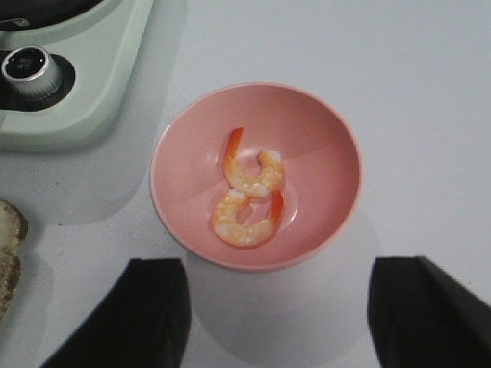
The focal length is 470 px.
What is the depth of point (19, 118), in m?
0.323
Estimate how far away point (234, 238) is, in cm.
32.6
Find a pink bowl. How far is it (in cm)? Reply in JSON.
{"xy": [284, 118], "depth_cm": 34.7}
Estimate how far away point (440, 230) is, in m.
0.343
